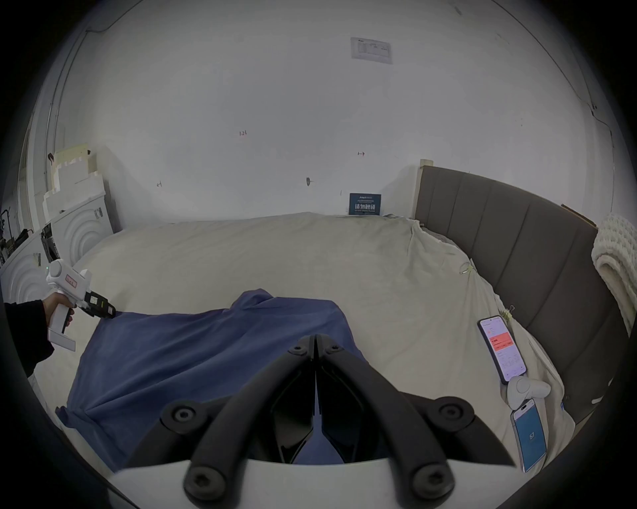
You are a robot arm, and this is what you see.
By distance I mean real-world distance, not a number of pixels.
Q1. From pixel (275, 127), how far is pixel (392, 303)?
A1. Approximately 935mm

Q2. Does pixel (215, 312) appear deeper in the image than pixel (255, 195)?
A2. No

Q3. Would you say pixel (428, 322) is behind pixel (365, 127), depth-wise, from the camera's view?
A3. No

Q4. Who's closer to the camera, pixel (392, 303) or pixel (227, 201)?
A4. Pixel (392, 303)

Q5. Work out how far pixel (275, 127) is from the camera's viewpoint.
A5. Approximately 793mm

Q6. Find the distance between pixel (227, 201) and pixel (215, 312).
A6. Approximately 808mm

